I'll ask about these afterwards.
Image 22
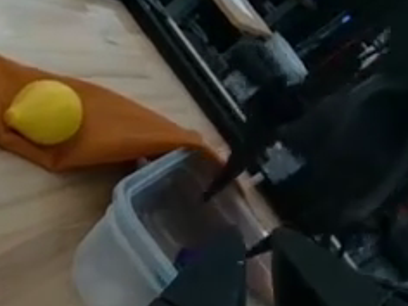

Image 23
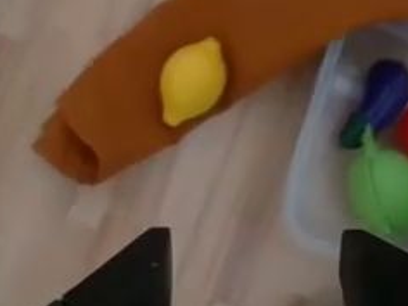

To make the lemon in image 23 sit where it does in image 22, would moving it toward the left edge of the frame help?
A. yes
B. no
A. yes
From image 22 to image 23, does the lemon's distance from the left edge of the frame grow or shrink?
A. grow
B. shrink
A. grow
